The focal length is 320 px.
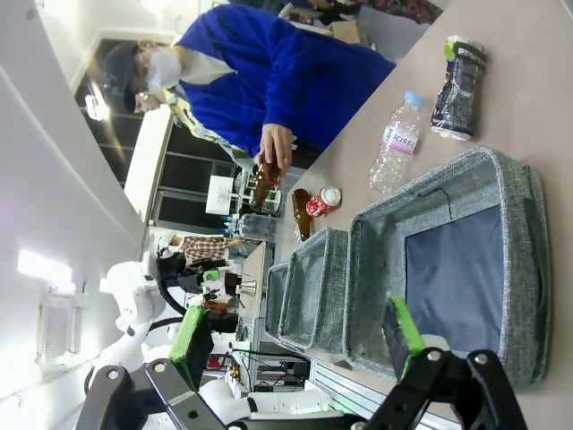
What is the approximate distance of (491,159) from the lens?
0.25 m

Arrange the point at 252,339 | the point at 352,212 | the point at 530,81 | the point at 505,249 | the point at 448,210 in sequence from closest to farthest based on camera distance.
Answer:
the point at 505,249 < the point at 530,81 < the point at 448,210 < the point at 352,212 < the point at 252,339

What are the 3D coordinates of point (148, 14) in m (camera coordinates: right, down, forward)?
(-1.828, -2.725, 3.402)

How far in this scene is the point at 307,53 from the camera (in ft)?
2.52

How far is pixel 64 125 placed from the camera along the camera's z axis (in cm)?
231.2

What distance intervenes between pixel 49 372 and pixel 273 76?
119.94 inches

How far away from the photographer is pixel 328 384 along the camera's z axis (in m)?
0.96

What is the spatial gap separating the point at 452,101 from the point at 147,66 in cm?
75.0

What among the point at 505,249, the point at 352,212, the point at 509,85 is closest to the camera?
the point at 505,249

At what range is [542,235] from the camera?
0.767 ft

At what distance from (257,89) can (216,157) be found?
444.7cm

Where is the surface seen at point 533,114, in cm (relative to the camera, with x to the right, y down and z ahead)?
(26.1, -11.4, 26.2)

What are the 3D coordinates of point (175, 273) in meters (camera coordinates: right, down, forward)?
(-0.285, 0.133, 0.798)

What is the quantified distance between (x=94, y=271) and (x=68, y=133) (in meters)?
1.73

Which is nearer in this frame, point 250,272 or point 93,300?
point 250,272

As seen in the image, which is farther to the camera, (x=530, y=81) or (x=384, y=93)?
(x=384, y=93)

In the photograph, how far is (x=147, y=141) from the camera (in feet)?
15.18

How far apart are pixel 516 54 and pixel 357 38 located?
2774 mm

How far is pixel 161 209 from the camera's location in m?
5.01

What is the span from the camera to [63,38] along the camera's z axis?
2.67 metres

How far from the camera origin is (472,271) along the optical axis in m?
0.33

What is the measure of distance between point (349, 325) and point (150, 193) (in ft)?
16.10

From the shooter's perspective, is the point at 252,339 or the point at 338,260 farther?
the point at 252,339
